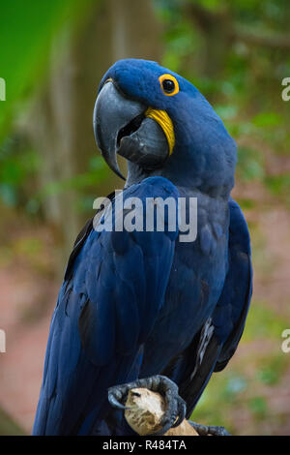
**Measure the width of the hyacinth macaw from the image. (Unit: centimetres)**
15.5 cm

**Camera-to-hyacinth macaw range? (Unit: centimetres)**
63.3 cm

